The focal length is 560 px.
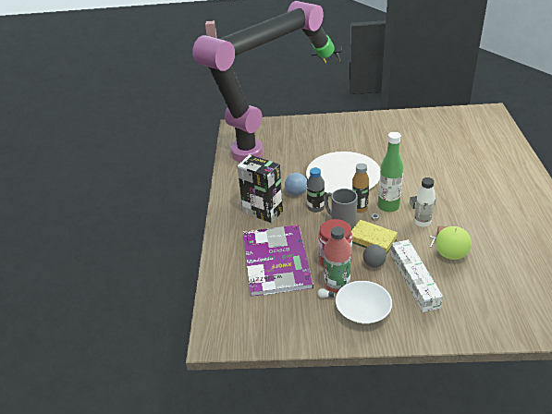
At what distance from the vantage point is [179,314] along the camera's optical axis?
2.438m

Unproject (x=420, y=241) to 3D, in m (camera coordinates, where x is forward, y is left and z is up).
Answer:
(1.472, -0.373, -0.090)

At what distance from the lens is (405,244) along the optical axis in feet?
4.618

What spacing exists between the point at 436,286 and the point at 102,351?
1.540 meters

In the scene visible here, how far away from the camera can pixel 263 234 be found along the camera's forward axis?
150.7cm

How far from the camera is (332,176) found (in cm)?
171.1

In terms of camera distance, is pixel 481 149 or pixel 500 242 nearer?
pixel 500 242

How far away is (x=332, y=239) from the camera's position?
1.275 metres

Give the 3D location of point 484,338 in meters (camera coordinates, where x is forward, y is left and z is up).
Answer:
(1.227, -0.447, -0.283)

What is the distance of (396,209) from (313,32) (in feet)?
2.189

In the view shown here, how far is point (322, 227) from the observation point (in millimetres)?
1373

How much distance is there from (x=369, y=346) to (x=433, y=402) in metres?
0.989

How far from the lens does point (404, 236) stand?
149.2 cm

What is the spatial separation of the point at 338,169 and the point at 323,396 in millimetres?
893

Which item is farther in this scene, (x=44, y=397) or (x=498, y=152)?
(x=44, y=397)

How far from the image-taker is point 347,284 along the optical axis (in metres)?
1.328

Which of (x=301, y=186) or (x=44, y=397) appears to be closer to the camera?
(x=301, y=186)
